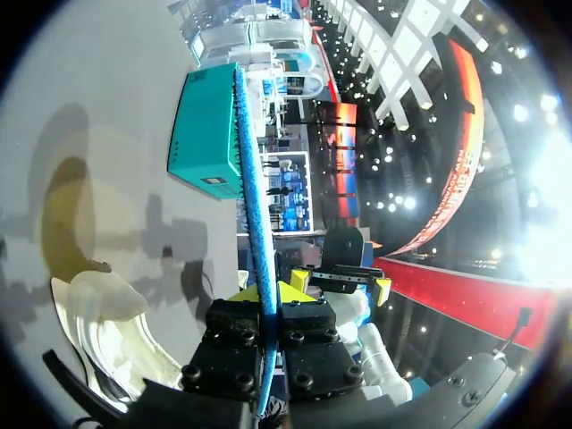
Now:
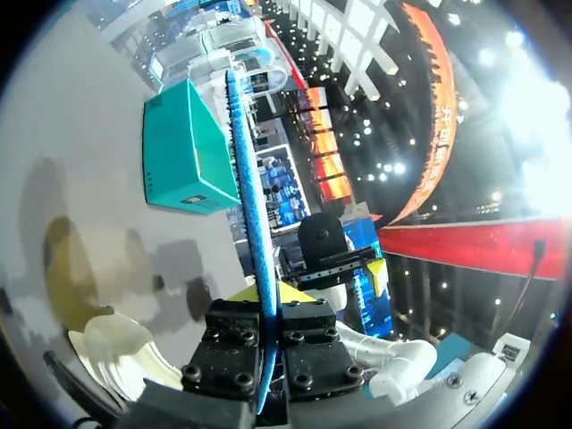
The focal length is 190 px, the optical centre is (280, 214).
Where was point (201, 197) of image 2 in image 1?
[221, 180]
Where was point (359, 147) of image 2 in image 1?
[376, 173]
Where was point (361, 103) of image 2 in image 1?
[388, 129]
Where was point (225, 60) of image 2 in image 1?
[266, 55]
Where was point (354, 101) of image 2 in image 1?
[382, 126]
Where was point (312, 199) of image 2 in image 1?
[318, 212]
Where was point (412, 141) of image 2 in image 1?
[429, 179]
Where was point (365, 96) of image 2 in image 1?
[393, 124]
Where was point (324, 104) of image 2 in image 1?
[353, 122]
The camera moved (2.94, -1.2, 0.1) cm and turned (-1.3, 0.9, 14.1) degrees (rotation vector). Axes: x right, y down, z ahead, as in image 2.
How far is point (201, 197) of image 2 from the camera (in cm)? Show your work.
In image 1: (221, 180)
Lens distortion: small
With the camera's turn undone = (221, 180) rotated by (1.3, -0.9, -14.1) degrees = (210, 191)
Shift in x = 210 - 201 = 9 px, too small to triangulate
Estimated depth ≈ 44.0 cm
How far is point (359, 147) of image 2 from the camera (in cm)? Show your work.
In image 1: (376, 173)
Lens distortion: too large to triangulate
Estimated depth ≈ 599.2 cm
